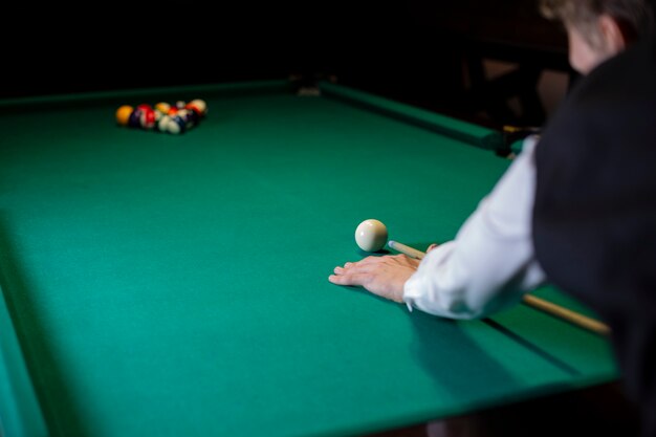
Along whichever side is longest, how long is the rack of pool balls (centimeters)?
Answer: 28 centimeters
